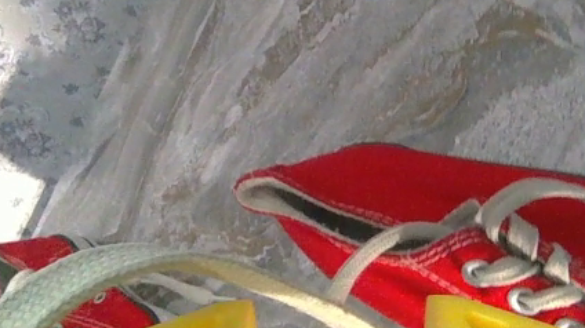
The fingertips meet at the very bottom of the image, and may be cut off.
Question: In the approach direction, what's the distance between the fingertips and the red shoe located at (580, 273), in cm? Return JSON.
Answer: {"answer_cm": 4.9}

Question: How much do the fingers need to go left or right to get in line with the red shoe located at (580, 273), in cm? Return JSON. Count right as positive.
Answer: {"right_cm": 6.8}

